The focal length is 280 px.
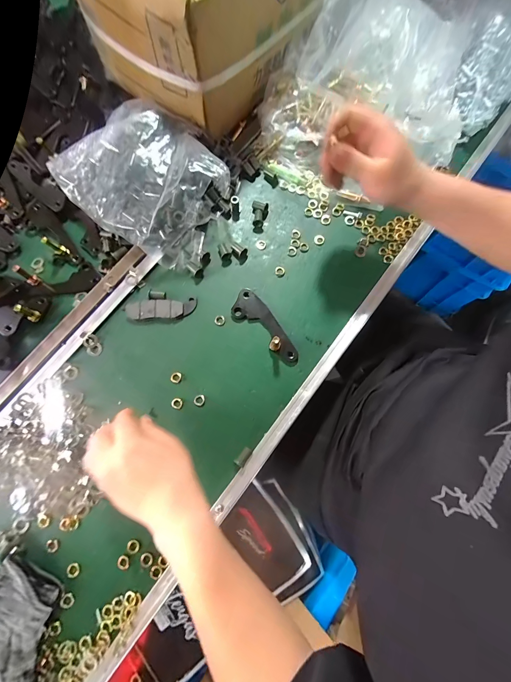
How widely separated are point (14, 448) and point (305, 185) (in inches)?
18.91

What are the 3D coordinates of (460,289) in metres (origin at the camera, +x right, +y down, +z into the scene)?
(0.653, -0.164, 0.889)

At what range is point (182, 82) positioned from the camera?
334 mm

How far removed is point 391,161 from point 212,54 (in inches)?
13.93

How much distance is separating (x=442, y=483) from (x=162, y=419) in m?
0.279

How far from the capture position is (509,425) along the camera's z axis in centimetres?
16.3

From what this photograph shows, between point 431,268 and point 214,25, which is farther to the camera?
point 431,268

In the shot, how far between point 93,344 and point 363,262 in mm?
366

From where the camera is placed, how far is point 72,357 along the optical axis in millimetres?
346

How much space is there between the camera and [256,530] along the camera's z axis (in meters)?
0.416

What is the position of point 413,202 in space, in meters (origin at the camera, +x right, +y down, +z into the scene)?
(0.156, -0.137, 0.277)

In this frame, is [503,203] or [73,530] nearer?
[503,203]

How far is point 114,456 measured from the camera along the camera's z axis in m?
0.234

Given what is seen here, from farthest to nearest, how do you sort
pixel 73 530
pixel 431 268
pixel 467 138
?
pixel 431 268, pixel 467 138, pixel 73 530

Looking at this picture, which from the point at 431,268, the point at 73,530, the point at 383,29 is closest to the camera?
the point at 73,530

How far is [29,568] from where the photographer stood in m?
0.290

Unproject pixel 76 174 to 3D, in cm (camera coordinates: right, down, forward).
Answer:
(-23.1, -21.4, 36.3)

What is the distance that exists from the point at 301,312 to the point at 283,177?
0.657ft

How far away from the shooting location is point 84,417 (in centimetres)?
32.8

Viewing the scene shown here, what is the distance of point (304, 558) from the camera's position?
41.5cm

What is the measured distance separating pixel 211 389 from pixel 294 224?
0.820ft

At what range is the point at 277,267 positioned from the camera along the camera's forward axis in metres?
0.373

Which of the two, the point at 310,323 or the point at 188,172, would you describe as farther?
the point at 310,323
